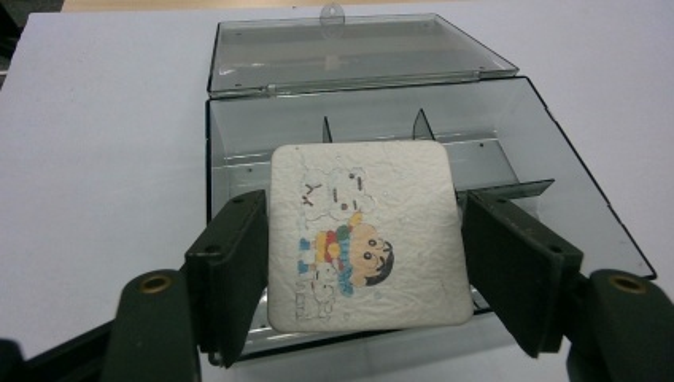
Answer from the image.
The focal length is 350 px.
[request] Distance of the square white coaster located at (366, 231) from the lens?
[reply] 9.4 cm
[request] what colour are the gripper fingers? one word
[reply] Black
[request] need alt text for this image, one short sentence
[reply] Robot gripper holding a cartoon-printed square over an open clear box.
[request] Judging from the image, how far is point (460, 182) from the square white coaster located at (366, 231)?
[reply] 13.9 cm
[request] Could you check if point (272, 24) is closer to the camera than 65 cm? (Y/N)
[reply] Y
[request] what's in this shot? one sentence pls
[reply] A black gripper is holding a square, off-white piece with cartoon characters printed on it above an open, clear plastic box with dividers.
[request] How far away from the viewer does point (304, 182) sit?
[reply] 9.9 cm
